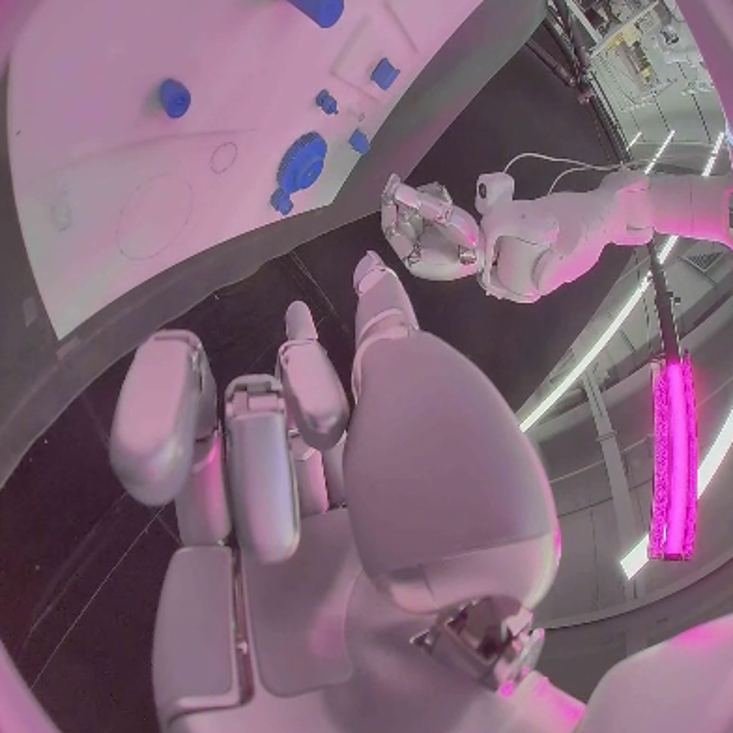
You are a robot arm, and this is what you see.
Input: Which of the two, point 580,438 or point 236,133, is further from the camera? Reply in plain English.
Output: That's point 580,438.
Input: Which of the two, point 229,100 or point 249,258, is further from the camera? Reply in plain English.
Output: That's point 249,258.
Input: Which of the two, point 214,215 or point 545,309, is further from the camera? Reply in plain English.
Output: That's point 545,309.
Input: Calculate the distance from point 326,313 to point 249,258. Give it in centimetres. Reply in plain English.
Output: 60.2 centimeters or so.
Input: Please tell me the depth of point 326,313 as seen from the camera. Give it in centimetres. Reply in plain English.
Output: The camera is 91.5 centimeters from point 326,313.
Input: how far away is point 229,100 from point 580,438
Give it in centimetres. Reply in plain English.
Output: Straight line: 303.0 centimeters.
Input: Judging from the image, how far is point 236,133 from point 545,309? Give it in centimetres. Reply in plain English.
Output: It's about 132.3 centimeters.
